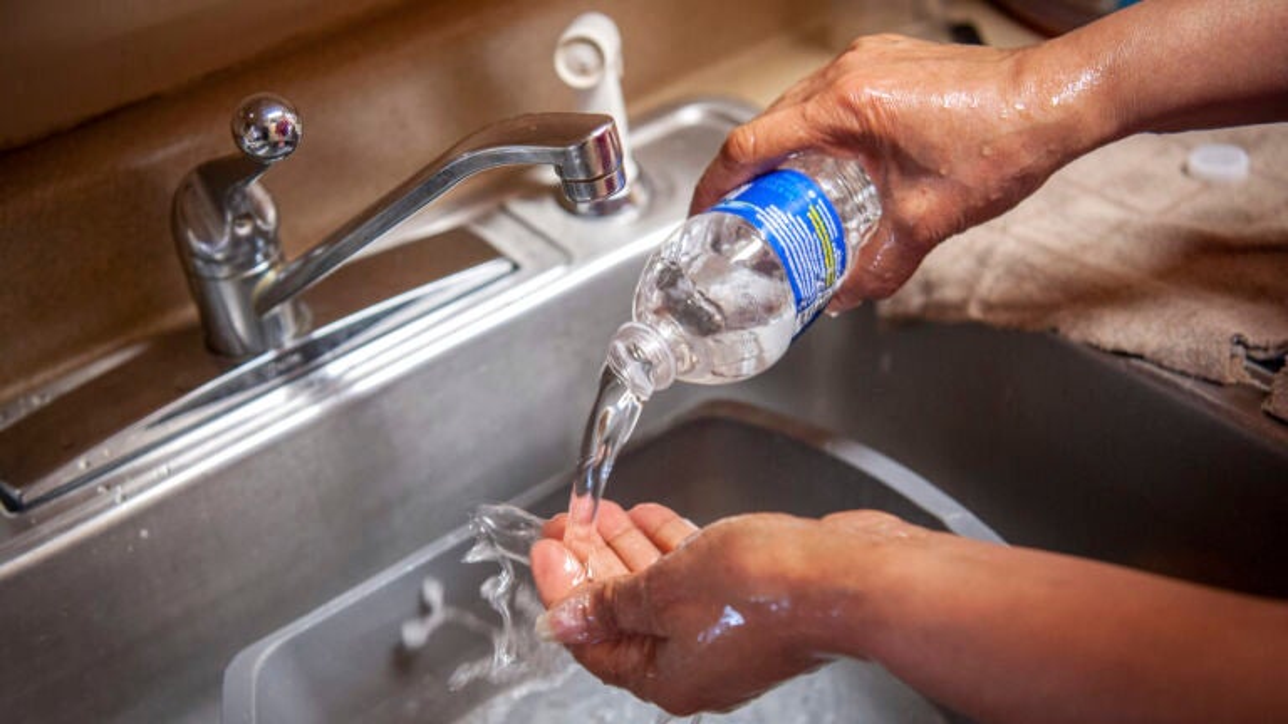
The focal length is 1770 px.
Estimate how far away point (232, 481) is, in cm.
87.0
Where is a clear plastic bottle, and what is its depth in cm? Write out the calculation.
Location: (745, 275)
Edges: (624, 379), (866, 175)
Apparent size = sqrt((866 - 624)**2 + (379 - 175)**2) = 317 px
Physical size ~ 14.8 cm
Distance from the camera = focal length * physical size / apparent size = 1770 * 14.8 / 317 = 82.6 cm
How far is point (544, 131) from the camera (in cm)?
78.0
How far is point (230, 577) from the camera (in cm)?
88.9
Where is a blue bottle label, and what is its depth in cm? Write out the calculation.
Location: (795, 233)
Edges: (763, 176), (830, 297)
Apparent size = sqrt((830 - 763)**2 + (297 - 176)**2) = 138 px
Physical size ~ 6.2 cm
Distance from the camera = focal length * physical size / apparent size = 1770 * 6.2 / 138 = 79.5 cm
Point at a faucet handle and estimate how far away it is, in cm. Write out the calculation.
Location: (233, 191)
Edges: (203, 267), (279, 96)
Apparent size = sqrt((279 - 203)**2 + (267 - 96)**2) = 187 px
Physical size ~ 8.8 cm
Distance from the camera = focal length * physical size / apparent size = 1770 * 8.8 / 187 = 83.3 cm
